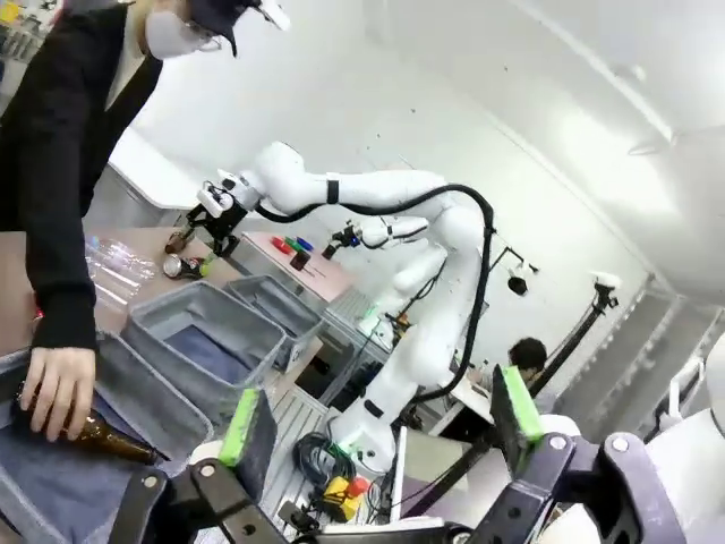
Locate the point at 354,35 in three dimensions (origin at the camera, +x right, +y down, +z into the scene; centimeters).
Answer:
(-8.0, -203.6, 304.1)

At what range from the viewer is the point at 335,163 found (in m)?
3.481

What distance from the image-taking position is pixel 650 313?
9.777 feet

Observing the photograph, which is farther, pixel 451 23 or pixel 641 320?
pixel 641 320

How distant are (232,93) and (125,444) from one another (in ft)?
8.157

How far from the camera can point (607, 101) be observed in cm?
190.7

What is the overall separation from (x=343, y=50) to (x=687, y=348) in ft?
11.928

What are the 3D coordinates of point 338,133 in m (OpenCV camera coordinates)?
(-0.222, -1.267, 3.437)

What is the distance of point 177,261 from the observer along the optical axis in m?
0.916

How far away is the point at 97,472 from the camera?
36.9 centimetres

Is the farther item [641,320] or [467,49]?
[641,320]

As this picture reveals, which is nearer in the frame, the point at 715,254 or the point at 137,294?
the point at 137,294

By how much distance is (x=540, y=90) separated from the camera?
2.342m

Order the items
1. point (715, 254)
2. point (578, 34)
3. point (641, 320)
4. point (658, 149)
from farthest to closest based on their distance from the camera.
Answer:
point (641, 320)
point (715, 254)
point (658, 149)
point (578, 34)

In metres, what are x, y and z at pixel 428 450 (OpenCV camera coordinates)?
(0.198, 0.523, 1.165)

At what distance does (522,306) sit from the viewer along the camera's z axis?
11.161 feet

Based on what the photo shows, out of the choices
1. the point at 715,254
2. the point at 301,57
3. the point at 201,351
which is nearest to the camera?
the point at 201,351

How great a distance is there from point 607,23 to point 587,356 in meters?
2.952

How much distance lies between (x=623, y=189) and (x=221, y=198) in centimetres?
281.1

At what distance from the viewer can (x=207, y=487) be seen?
8.9cm

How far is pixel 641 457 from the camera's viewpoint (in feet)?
0.266

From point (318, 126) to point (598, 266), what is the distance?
277.1 centimetres

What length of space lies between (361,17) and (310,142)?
1.187m
